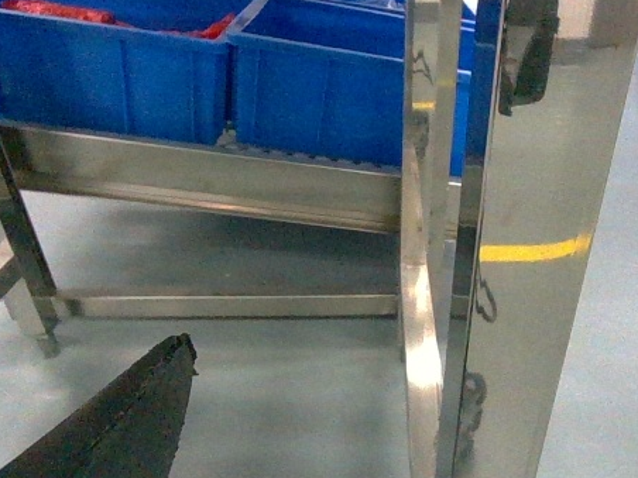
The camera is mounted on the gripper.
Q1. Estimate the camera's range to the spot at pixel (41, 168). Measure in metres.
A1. approximately 0.883 m

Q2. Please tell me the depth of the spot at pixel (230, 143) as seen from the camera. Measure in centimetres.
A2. approximately 90.5 cm

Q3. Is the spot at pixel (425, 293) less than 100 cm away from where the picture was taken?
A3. yes

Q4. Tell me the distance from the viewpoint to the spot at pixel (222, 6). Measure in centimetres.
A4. approximately 109.3 cm

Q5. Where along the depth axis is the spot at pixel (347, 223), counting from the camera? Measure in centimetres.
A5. approximately 90.4 cm

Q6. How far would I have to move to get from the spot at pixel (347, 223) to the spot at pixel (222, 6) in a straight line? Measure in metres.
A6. approximately 0.519 m

